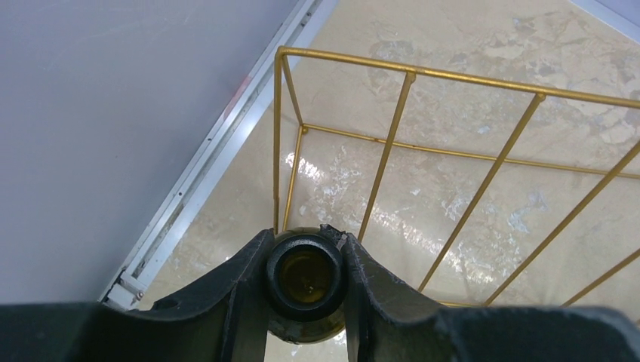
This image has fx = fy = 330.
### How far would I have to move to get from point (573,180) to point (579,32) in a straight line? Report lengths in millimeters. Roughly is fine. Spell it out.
One hundred ninety-four millimetres.

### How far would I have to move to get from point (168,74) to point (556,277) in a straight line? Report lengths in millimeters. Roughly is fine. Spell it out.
Five hundred four millimetres.

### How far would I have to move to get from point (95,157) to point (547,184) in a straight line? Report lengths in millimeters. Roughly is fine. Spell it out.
Five hundred four millimetres.

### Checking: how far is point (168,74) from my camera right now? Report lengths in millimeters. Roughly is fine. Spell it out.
Three hundred eleven millimetres.

